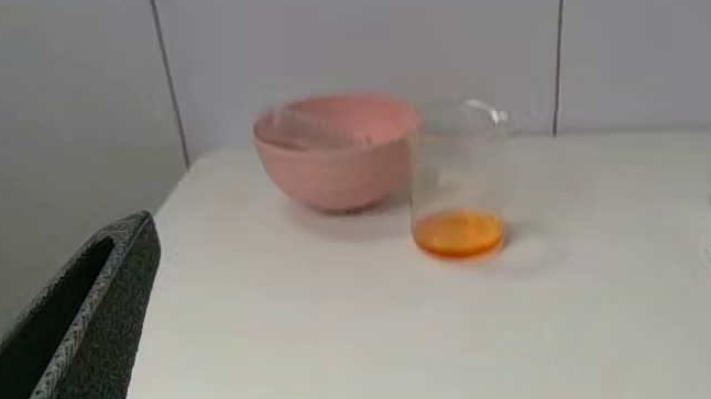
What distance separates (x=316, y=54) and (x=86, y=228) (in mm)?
363

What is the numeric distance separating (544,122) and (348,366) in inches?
16.53

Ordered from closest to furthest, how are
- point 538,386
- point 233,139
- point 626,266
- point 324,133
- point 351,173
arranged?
point 538,386, point 626,266, point 351,173, point 324,133, point 233,139

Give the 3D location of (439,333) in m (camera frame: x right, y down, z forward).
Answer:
(0.056, 0.089, 0.465)

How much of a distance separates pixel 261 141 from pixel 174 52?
22.7 cm

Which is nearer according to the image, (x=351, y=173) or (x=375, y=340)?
(x=375, y=340)

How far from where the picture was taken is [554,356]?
17.05 inches

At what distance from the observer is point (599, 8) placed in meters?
0.698

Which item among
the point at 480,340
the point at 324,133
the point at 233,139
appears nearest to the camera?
the point at 480,340

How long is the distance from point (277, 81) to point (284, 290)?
0.304 m

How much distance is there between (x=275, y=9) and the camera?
727 mm

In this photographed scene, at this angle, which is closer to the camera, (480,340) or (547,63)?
(480,340)

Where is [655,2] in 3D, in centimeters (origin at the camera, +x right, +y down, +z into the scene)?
(29.0, -18.9, 68.9)

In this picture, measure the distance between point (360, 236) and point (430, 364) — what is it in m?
0.171

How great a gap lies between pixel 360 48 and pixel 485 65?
0.129 m

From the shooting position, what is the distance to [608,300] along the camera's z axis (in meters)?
0.477

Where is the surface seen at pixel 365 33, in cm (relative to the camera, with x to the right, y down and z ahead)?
(1.2, -16.6, 73.1)

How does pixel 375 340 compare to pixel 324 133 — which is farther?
pixel 324 133

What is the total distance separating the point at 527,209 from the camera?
0.594 metres

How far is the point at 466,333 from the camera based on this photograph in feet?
1.516

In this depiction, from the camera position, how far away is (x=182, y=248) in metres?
0.600

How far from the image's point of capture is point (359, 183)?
1.932 feet

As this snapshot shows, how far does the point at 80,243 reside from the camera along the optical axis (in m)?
0.879
